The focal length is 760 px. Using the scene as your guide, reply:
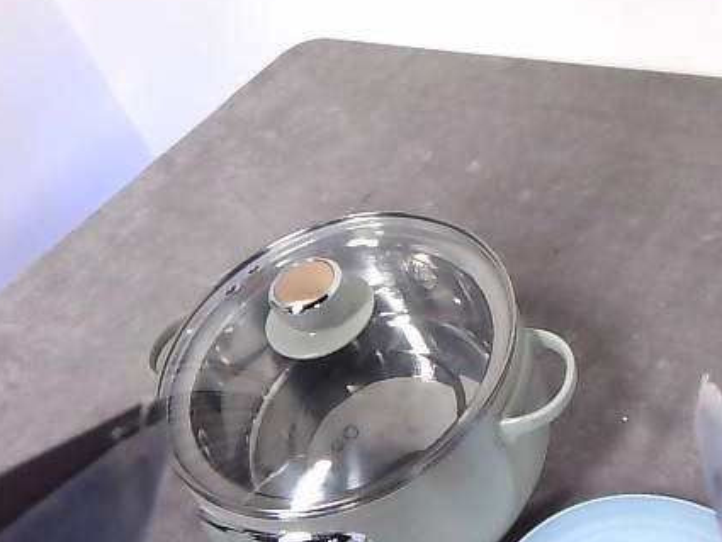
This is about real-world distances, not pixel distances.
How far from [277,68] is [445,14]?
270 millimetres

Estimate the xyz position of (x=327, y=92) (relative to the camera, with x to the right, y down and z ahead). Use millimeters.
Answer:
(-44, -234, 1012)

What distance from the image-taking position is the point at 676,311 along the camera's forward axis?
587 millimetres

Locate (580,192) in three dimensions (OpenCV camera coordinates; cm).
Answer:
(21.0, -7.5, 71.9)

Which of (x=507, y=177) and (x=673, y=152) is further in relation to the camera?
(x=507, y=177)

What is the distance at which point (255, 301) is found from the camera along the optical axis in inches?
21.09

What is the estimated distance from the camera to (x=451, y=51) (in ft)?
3.235

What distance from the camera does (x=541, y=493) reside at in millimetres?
521

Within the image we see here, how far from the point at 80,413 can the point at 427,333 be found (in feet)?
1.142

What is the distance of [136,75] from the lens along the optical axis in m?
1.559

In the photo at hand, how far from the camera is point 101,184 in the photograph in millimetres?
1714

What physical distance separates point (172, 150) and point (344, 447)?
576mm

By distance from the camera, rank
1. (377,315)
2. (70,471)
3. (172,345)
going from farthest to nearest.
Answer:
(377,315) → (172,345) → (70,471)

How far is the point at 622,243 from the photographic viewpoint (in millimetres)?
655

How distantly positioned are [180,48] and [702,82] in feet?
3.051

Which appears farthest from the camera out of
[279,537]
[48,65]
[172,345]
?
[48,65]

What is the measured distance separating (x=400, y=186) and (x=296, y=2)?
441 mm

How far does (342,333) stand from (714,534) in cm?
25.6

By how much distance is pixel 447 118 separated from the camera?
2.891 ft

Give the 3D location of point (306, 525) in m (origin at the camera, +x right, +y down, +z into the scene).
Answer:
(-0.029, 0.140, 0.426)

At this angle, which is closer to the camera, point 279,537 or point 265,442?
point 279,537

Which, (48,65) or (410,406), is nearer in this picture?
(410,406)

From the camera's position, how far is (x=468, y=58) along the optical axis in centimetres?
96.3
